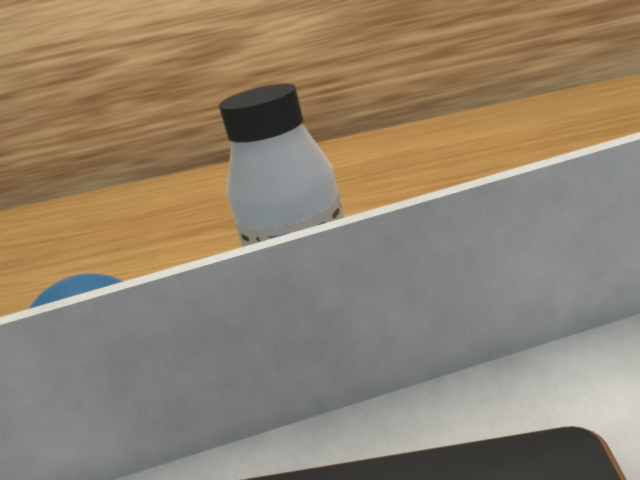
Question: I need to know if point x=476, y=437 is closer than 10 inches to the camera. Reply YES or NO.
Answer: YES

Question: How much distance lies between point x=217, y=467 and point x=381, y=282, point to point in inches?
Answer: 3.4

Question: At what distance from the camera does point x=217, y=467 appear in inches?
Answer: 9.1

